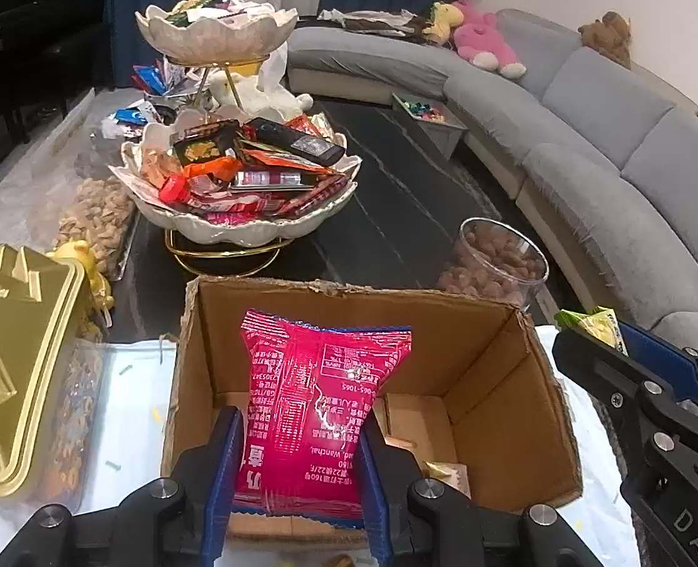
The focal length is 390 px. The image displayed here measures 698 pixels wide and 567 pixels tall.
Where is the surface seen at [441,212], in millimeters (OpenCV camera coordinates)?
(157, -121, 633)

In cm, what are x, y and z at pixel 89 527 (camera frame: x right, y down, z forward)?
(-5.3, 5.1, 5.5)

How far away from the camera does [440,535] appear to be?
61mm

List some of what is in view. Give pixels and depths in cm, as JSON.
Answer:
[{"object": "open cardboard box", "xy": [506, 432], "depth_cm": 26.7}, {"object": "two-tier snack bowl stand", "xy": [238, 188], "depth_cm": 36.8}, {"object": "yellow packet", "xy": [591, 325], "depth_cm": 12.7}, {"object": "pink-red snack bag", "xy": [318, 412], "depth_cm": 10.1}]

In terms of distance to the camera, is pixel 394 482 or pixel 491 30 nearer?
pixel 394 482

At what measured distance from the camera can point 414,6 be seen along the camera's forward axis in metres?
2.044

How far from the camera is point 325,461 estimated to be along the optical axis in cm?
9.7

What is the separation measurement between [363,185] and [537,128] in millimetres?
968

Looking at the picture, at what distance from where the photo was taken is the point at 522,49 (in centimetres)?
182.8

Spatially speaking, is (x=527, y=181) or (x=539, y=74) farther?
(x=539, y=74)

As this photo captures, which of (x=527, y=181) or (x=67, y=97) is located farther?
(x=67, y=97)

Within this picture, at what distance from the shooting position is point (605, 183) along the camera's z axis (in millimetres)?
970

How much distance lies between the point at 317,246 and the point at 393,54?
1509mm

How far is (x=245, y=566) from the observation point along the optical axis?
23.0 centimetres

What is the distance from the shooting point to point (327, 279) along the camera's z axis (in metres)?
0.464

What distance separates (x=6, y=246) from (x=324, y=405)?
0.924 ft

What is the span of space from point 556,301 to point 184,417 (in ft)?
4.301

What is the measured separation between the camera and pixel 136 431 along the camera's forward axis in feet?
0.922
